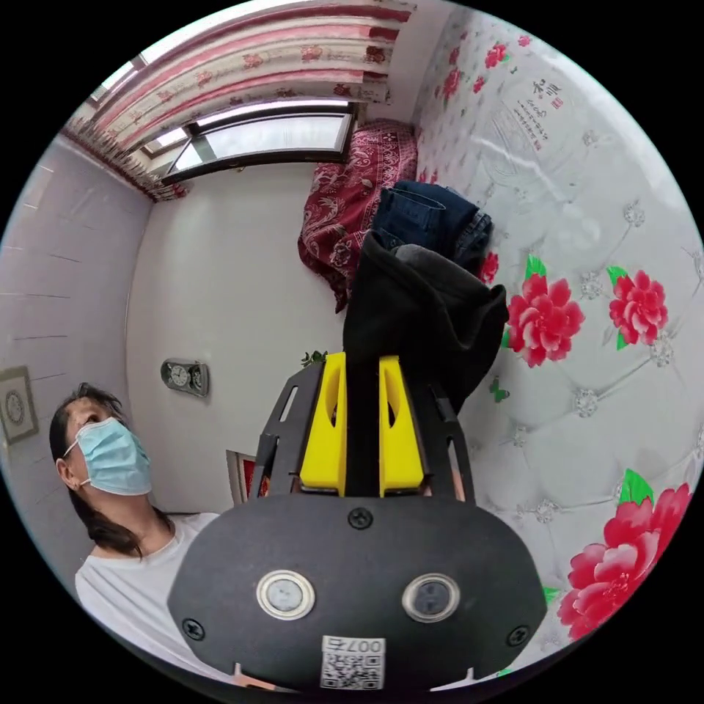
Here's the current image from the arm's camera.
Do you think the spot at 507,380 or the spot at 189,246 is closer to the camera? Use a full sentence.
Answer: Of the two, the spot at 507,380 and the spot at 189,246, the one nearest the camera is the spot at 507,380.
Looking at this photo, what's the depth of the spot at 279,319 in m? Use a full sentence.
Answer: The depth of the spot at 279,319 is 1.43 m.
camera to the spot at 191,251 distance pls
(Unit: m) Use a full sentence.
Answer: The estimated depth of the spot at 191,251 from the camera is 1.29 m.
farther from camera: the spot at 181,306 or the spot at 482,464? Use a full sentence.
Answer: Between the spot at 181,306 and the spot at 482,464, the one lying at greater depth is the spot at 181,306.
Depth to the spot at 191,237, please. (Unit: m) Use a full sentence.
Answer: By my estimate, the spot at 191,237 is 1.27 m from the camera.
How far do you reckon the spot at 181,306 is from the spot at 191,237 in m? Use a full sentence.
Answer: The segment joining the spot at 181,306 and the spot at 191,237 has a length of 0.63 m.
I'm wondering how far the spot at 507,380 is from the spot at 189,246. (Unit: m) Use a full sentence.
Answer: The estimated distance from the spot at 507,380 to the spot at 189,246 is 2.19 m.
